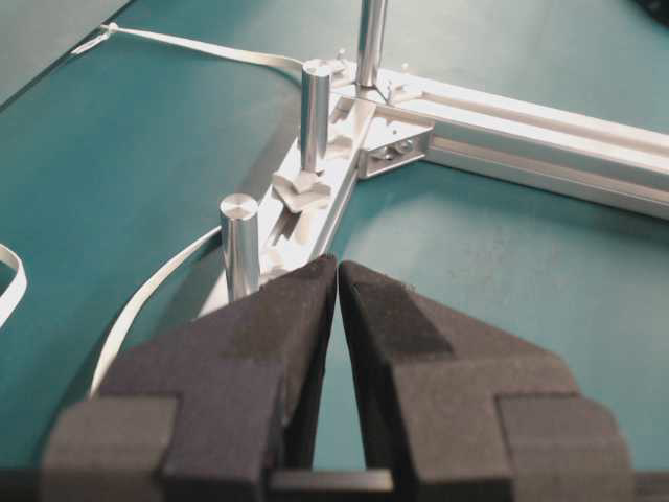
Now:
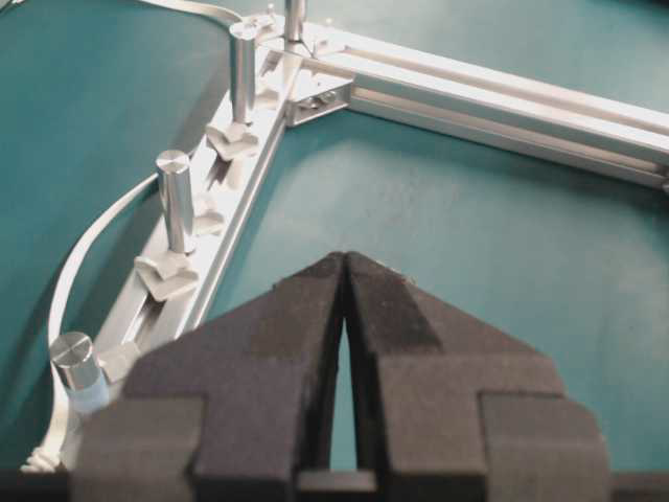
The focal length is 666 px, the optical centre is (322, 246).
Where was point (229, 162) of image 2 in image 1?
[297, 214]
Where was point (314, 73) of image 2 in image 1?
[389, 121]
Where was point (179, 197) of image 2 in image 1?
[244, 248]
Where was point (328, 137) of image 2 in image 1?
[404, 190]
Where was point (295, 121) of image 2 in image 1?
[368, 173]
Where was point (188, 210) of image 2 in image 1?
[254, 264]
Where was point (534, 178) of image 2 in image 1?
[641, 236]
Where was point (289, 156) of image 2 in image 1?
[361, 211]
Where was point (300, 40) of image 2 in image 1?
[374, 86]
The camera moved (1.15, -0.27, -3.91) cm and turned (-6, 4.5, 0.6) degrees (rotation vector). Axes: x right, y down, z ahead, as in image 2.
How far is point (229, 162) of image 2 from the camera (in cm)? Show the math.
Match in image 1: (297, 214)
Lens distortion: small
Corrected for the turn = (297, 214) rotated by (6, -4.5, -0.6) degrees = (243, 144)
Parallax in y = 144 - 162 = -18 px
Pixels from centre = 144 - 246 = -102 px
Depth = (focal length * move down - pixels from centre * move ahead) / parallax = (666 * (-0.27) - (-102) * (-3.91)) / (-18) = (-179.82 - 398.82) / (-18) = -578.64 / (-18) = 32.1 cm
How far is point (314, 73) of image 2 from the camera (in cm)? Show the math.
Match in image 1: (389, 121)
Lens distortion: small
Corrected for the turn = (389, 121) rotated by (6, -4.5, -0.6) degrees = (336, 47)
Parallax in y = 47 - 73 = -26 px
Pixels from centre = 47 - 246 = -199 px
Depth = (focal length * move down - pixels from centre * move ahead) / parallax = (666 * (-0.27) - (-199) * (-3.91)) / (-26) = (-179.82 - 778.09) / (-26) = -957.91 / (-26) = 36.8 cm
